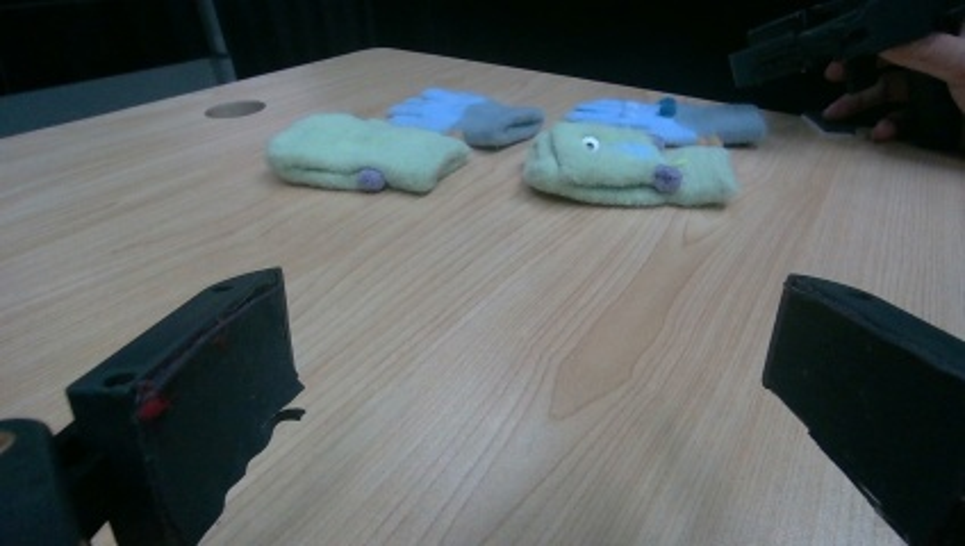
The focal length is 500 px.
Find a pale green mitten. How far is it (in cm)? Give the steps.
Position in the image: (335, 153)
Edge pixels: (270, 144), (462, 163)
Span in pixels = √((462 - 270)² + (163 - 144)²) = 193 px
Real span ≈ 11.6 cm
Distance from the camera = focal length · real span / span in pixels = 500 · 11.6 / 193 = 30.1 cm
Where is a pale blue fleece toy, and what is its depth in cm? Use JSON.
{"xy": [686, 123], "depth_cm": 34.5}
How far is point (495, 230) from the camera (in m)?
0.254
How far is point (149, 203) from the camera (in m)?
0.285
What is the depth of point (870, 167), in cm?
31.5
